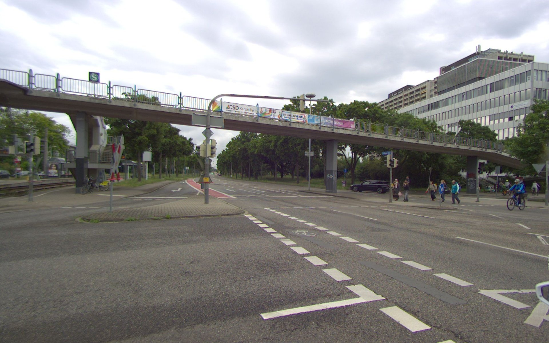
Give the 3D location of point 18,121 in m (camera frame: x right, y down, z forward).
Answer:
(-61.09, -11.74, 66.64)

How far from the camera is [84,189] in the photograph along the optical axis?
17.0 metres

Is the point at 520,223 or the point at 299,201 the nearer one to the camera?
the point at 520,223

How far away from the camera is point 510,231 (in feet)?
24.8

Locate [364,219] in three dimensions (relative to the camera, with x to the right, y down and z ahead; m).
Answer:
(2.69, 1.35, 8.55)

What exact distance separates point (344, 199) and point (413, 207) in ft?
12.8

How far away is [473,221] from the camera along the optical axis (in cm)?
910

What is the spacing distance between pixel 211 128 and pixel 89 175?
11.6 metres

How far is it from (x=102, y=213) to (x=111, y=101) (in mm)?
12800

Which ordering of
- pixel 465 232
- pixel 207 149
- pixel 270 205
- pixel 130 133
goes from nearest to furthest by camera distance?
pixel 465 232, pixel 270 205, pixel 207 149, pixel 130 133

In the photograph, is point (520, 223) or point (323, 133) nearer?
point (520, 223)

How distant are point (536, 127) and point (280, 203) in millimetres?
25547

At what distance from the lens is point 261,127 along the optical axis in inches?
920

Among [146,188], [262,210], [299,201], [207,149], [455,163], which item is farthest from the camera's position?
[455,163]

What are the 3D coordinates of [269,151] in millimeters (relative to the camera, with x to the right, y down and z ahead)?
(-1826, -5588, 74254)

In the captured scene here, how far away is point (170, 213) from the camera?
28.5 ft

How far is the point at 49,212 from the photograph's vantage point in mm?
8305

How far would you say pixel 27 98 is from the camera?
55.8 feet

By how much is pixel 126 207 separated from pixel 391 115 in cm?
3735

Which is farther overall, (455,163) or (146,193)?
(455,163)

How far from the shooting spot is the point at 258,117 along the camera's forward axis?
21778 millimetres

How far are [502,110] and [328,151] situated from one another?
6377 cm

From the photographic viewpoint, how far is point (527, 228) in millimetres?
8214
